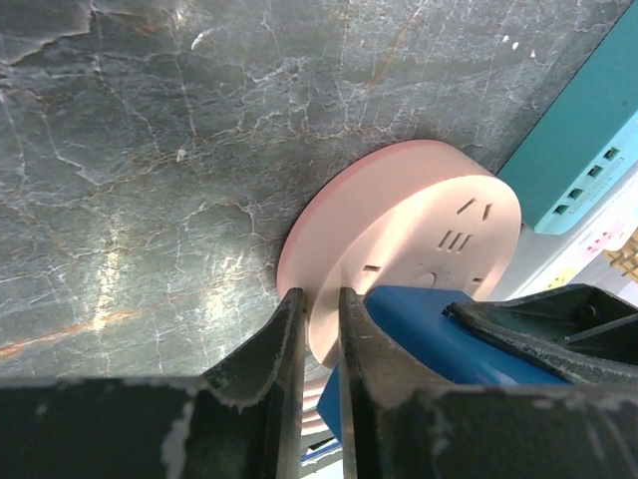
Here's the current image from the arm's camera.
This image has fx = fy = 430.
(1) What's the depth of pixel x=560, y=225 in this frame, in millimeters? Format: JSON
Solution: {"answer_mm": 212}
(2) Now find how far pixel x=300, y=136 is from pixel x=511, y=63. (in millimeters) Format: JSON
Solution: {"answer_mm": 88}
(3) Which of pixel x=300, y=136 and pixel x=422, y=457 is the camera farther from? Format: JSON
Solution: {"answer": "pixel x=300, y=136"}
(4) Please tell me the depth of pixel x=575, y=129 as seen from the camera. (in millimeters) Format: JSON
Solution: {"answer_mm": 184}
(5) Estimate the distance from the camera to pixel x=511, y=63. (in millimeters) Format: JSON
Solution: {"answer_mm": 157}
(6) What distance is pixel x=557, y=307 from the camera at, in millimeters? Format: JSON
Solution: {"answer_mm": 171}
(7) Tell me how far into the scene pixel x=400, y=279 sits, measured from the camera. (in millimeters) Format: JSON
Solution: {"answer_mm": 160}
